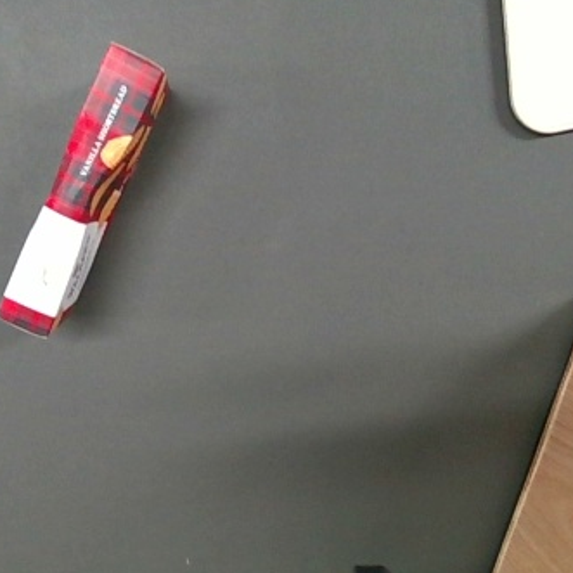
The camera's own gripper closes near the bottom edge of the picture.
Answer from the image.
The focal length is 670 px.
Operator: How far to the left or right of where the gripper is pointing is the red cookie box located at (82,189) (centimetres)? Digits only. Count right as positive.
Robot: -7.1
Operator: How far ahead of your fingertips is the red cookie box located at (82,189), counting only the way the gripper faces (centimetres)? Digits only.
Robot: 33.5
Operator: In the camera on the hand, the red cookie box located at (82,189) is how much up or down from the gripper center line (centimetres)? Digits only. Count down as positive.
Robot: -11.7
